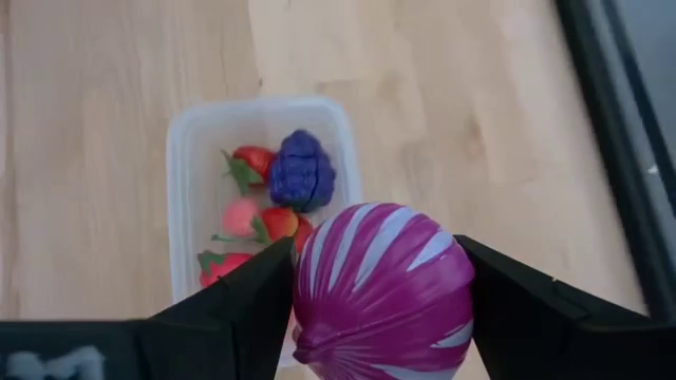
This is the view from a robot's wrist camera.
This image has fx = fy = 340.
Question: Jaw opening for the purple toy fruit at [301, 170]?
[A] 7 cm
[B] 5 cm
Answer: [B] 5 cm

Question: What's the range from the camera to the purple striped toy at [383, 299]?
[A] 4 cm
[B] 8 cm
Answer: [B] 8 cm

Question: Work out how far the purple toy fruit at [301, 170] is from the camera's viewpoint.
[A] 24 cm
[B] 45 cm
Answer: [A] 24 cm

